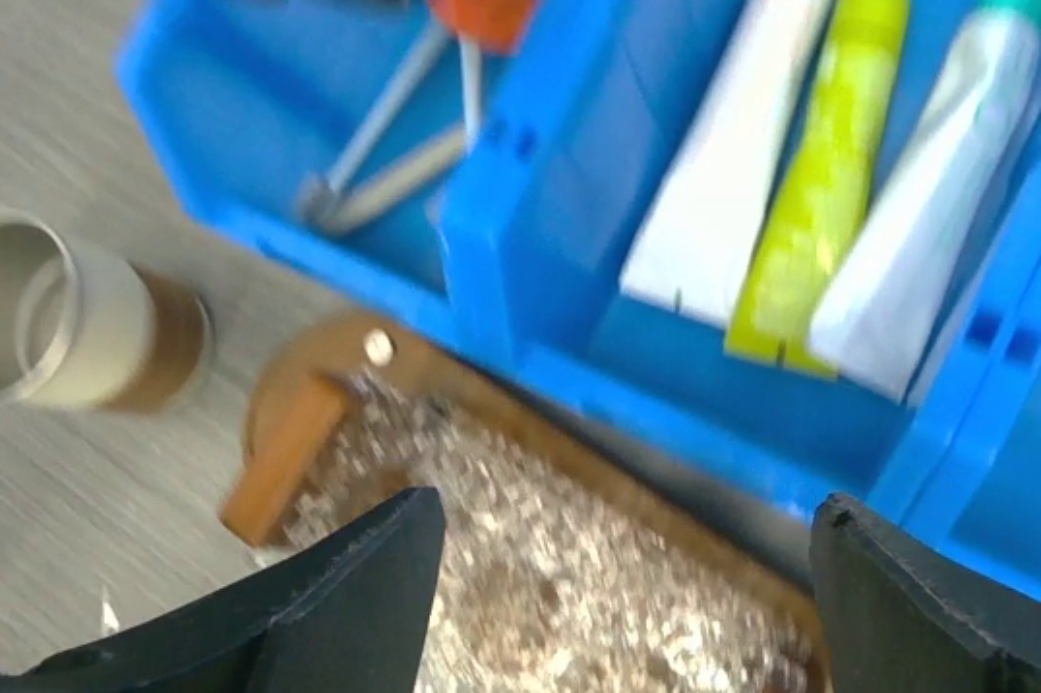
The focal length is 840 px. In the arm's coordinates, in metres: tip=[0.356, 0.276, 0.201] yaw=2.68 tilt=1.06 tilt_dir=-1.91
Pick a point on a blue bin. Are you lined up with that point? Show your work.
Blue bin: pixel (256, 68)
Spot straight below the gripper: (733, 537)
Gap right in the picture ≈ -0.181 m
Gap up in the picture ≈ 0.189 m
Picture right, in the arm's axes = (cos(yaw), sin(yaw)) = (cos(2.68), sin(2.68)) = (-0.895, 0.445)
Picture up, in the arm's axes = (-sin(yaw), cos(yaw)) = (-0.445, -0.895)
Move = gap right × picture right + gap up × picture up = -0.181 × (-0.895, 0.445) + 0.189 × (-0.445, -0.895) = (0.078, -0.250) m
New position = tip + move = (0.356, 0.276) + (0.078, -0.250) = (0.434, 0.026) m
Length of the move = √(0.078² + (-0.250)²) = 0.262 m
Lined up (within 0.02 m)? 0.262 ≥ 0.02, so no
